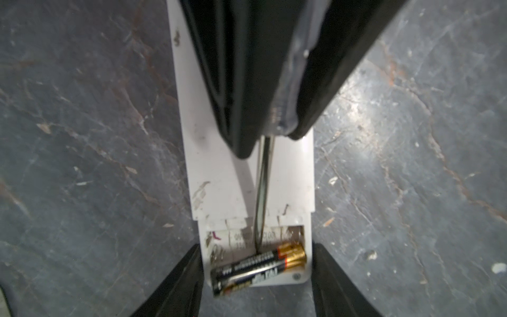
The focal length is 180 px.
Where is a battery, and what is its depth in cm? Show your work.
Position in the image: (236, 275)
Edges: (212, 284), (304, 251)
Size in pixels = √((304 - 212)² + (284 - 251)²) = 98 px
Physical size ≈ 4.4 cm
Depth = focal length · physical size / size in pixels = 180 · 4.4 / 98 = 8.1 cm
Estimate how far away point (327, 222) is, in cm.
9.6
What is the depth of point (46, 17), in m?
0.083
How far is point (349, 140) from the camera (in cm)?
9.0
